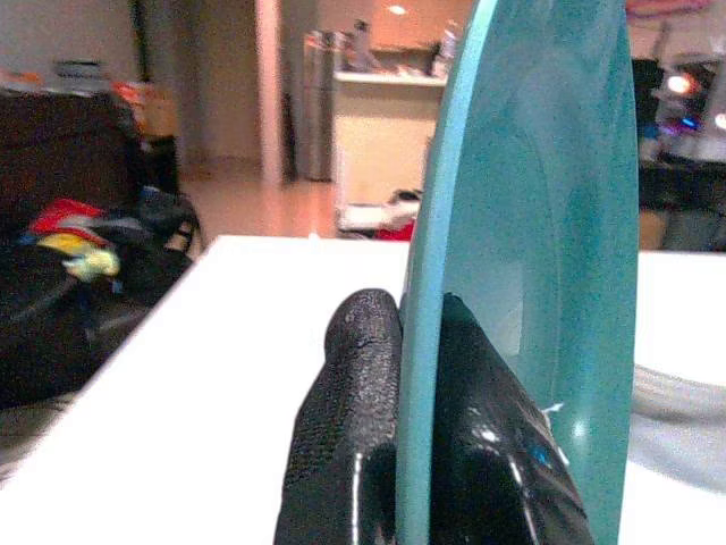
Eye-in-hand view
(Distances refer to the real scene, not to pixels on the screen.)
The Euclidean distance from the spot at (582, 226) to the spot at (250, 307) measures 15.7 inches.
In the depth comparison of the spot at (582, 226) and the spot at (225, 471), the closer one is the spot at (582, 226).
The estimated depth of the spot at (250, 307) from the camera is 20.3 inches.
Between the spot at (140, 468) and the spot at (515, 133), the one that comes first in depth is the spot at (515, 133).
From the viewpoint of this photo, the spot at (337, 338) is 3.0 inches away.
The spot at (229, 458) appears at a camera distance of 12.5 inches.
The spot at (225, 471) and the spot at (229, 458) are 0.5 inches apart.
